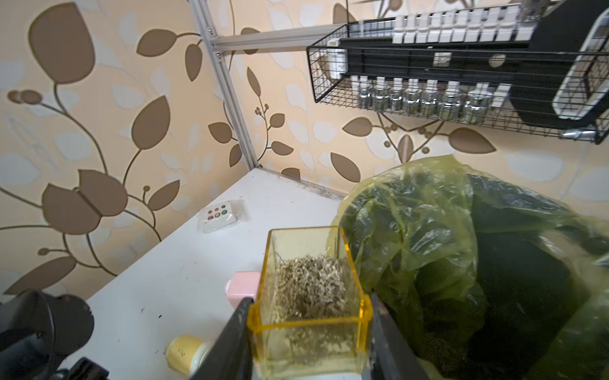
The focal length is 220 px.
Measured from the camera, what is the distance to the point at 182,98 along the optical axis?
69.2 centimetres

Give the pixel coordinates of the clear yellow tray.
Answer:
(305, 327)

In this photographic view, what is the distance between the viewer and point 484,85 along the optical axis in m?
0.265

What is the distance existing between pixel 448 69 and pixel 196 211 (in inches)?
31.69

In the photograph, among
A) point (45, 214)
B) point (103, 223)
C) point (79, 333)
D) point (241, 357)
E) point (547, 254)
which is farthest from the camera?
point (103, 223)

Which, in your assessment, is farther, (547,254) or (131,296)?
(131,296)

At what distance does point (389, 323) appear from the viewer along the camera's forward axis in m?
0.077

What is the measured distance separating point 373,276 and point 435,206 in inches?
3.72

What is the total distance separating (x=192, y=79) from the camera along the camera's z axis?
2.308ft

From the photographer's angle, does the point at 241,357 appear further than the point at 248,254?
No

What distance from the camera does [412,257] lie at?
0.749ft

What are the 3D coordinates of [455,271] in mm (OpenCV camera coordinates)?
(163, 82, 238)

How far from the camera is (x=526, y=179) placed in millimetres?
428

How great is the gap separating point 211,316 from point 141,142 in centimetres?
47.5

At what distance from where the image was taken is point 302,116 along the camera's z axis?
65.9 centimetres

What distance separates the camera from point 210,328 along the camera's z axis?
47.7cm

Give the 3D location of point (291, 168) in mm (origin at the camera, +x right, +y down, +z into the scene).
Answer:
(-46, -73, 813)

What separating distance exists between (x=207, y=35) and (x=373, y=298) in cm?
84.2
